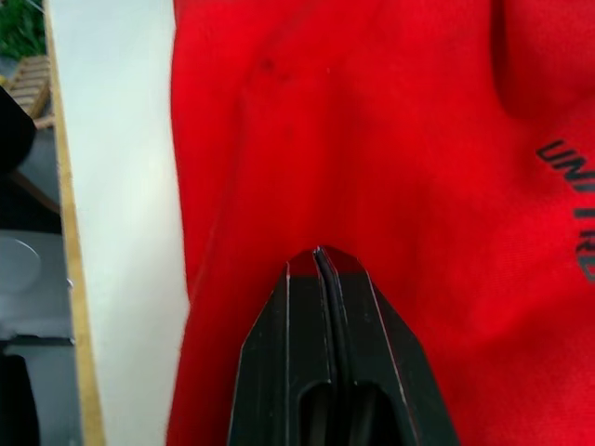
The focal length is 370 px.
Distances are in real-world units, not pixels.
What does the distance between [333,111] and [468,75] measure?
1.73 inches

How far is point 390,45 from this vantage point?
0.397 feet

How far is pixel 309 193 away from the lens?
0.338ft

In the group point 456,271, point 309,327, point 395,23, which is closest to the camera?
point 309,327

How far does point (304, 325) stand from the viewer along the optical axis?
0.063 metres

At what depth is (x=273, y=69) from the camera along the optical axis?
0.404ft

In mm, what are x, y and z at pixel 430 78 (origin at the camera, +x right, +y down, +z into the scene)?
(42, -44, 114)

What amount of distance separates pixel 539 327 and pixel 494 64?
8.0 cm

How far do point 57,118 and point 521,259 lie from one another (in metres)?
0.180

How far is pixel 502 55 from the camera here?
11.2cm

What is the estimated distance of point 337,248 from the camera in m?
0.097

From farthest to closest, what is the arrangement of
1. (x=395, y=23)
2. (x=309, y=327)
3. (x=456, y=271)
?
(x=395, y=23) → (x=456, y=271) → (x=309, y=327)

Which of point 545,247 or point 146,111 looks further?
point 146,111

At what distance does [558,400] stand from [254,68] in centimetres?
12.3

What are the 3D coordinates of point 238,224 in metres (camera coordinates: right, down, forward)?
(-0.016, 0.001, 0.100)

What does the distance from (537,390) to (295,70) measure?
0.359 feet

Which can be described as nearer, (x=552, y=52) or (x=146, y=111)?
(x=552, y=52)

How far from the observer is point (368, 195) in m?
0.101

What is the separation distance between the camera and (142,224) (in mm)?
120

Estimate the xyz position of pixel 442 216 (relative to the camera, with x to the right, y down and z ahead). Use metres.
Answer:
(0.037, -0.001, 0.093)

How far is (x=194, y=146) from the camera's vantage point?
12.0 centimetres

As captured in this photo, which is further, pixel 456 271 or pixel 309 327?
pixel 456 271
